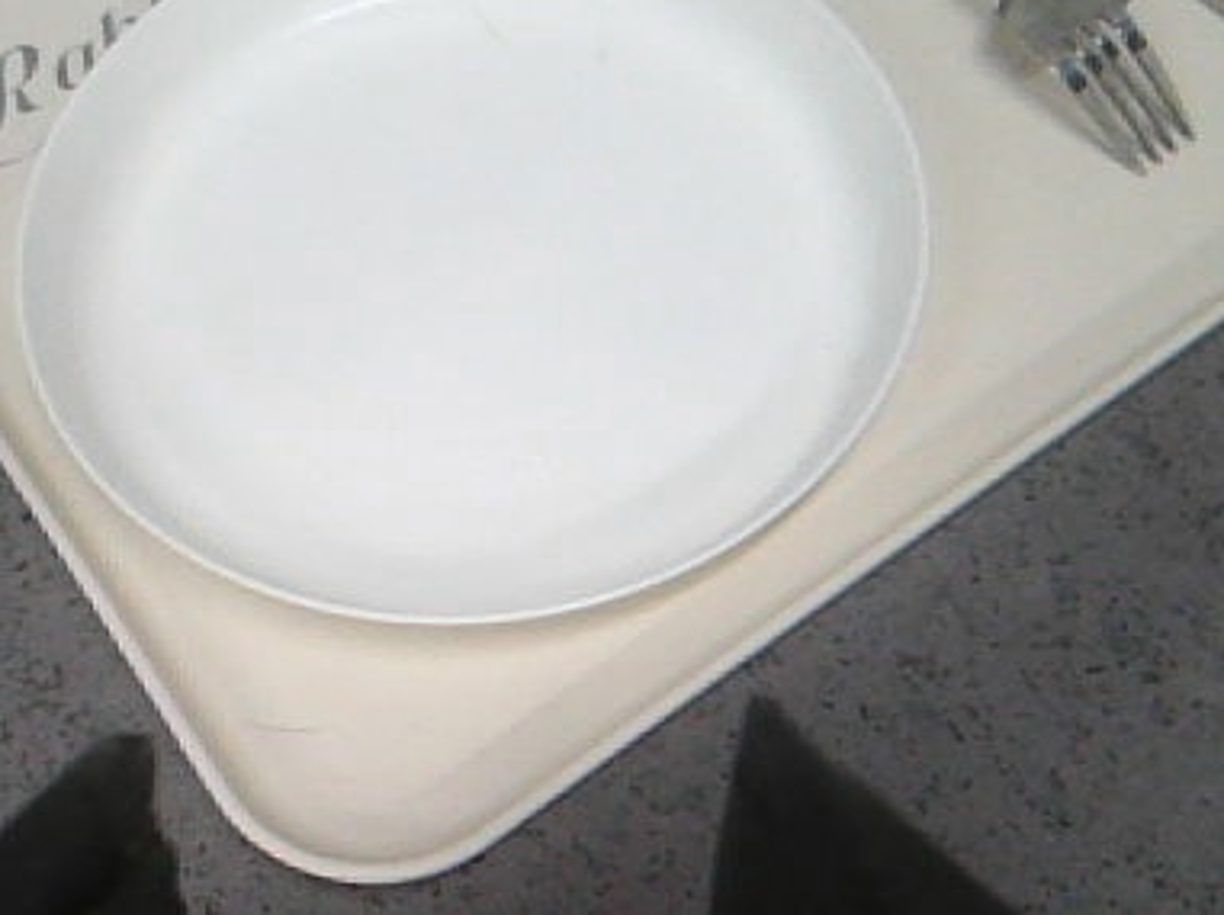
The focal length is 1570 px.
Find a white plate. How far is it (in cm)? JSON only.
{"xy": [477, 235], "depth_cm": 34.1}
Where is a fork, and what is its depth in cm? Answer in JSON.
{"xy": [1071, 27], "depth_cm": 33.8}
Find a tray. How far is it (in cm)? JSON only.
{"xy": [371, 749], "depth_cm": 28.8}
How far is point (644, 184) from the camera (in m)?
0.343
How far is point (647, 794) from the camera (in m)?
0.280
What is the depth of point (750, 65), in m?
0.348
